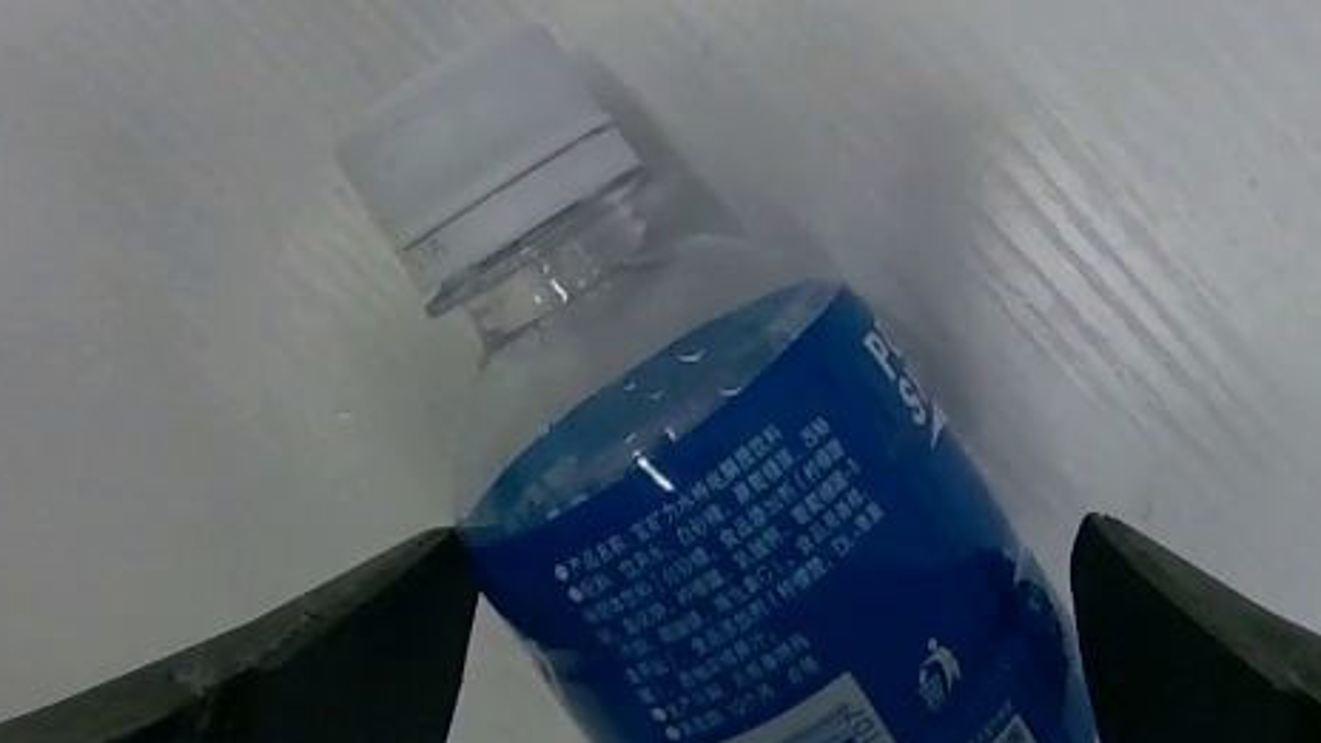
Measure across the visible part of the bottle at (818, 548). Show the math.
Real size ~ 5.6 cm
Edges: (576, 718), (961, 449)
Size in pixels = sqrt((961 - 576)**2 + (718 - 449)**2) = 470 px
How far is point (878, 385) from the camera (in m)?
0.134
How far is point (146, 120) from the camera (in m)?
0.162
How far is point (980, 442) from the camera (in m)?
0.181
